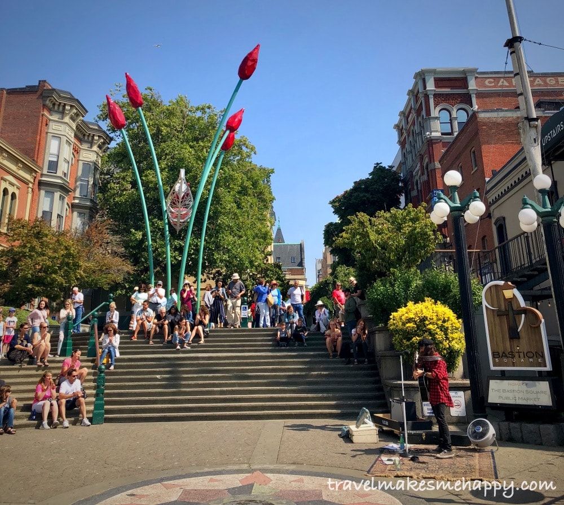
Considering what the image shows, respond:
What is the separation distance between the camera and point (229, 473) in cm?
634

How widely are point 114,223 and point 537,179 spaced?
25.3m

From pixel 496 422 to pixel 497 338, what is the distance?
1522 millimetres

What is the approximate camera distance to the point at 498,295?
8.91 m

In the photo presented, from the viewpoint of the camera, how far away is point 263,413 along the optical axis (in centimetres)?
1056

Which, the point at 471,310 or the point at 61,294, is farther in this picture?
the point at 61,294

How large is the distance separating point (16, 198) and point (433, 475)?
28.0 m

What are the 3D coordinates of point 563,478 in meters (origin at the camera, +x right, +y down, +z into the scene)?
(3.47, 2.79, 5.71)

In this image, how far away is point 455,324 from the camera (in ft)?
32.3

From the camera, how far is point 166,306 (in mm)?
17359

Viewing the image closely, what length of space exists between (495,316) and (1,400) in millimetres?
9945

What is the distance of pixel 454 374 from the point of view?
34.1ft

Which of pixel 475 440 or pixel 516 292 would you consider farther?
pixel 516 292

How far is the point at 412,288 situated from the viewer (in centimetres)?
1190

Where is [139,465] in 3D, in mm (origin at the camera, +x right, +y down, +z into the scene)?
(-2120, 3161, 6863)

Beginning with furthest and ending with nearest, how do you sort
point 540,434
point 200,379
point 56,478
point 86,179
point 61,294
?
point 86,179 → point 61,294 → point 200,379 → point 540,434 → point 56,478

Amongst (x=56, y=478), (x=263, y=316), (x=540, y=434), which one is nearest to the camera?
(x=56, y=478)

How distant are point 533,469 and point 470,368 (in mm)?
2053

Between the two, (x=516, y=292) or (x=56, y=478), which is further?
(x=516, y=292)

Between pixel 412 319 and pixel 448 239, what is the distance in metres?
20.9

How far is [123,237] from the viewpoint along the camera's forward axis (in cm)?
2775

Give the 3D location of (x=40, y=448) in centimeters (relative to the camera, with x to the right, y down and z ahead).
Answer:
(-419, 341, 805)

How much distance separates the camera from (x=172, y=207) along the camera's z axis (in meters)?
20.1
